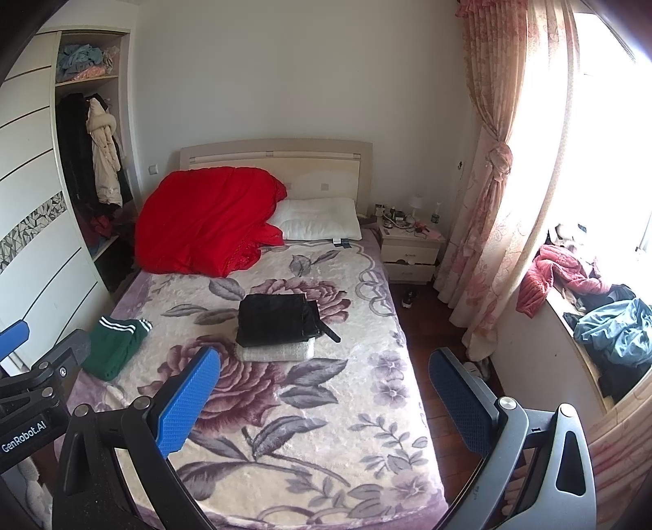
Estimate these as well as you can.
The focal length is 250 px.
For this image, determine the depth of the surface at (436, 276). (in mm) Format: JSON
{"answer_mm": 1964}
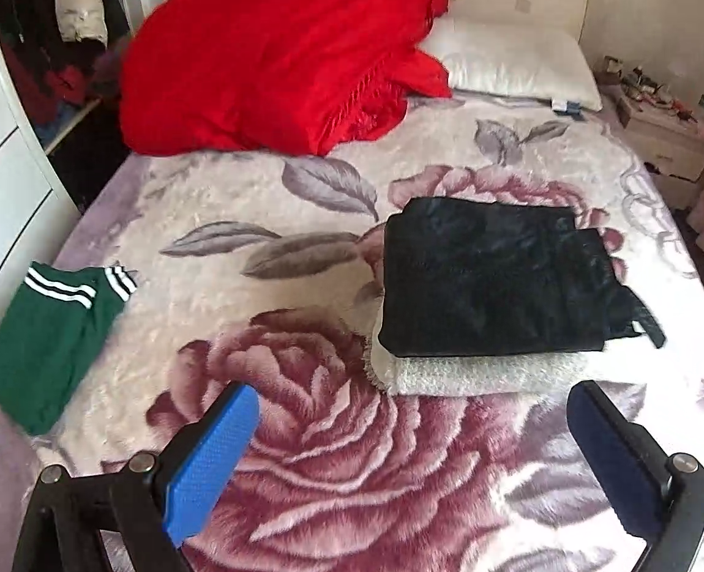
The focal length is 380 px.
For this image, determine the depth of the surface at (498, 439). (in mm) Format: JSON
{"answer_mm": 417}
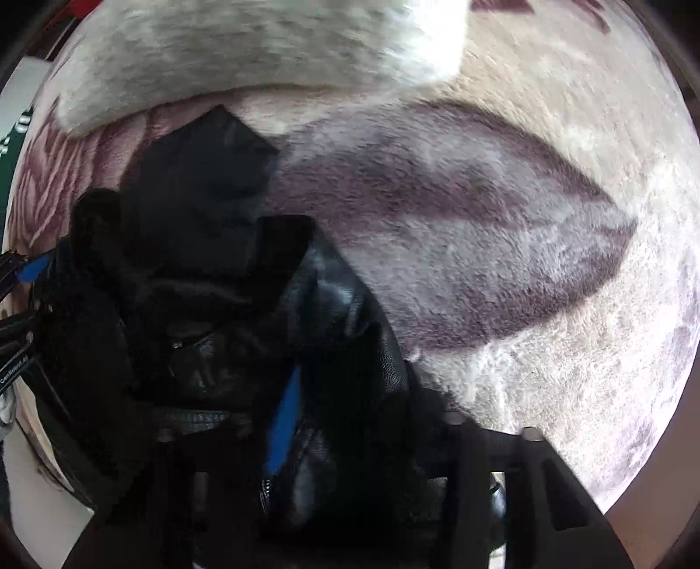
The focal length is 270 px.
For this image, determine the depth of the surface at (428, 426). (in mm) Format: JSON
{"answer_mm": 75}
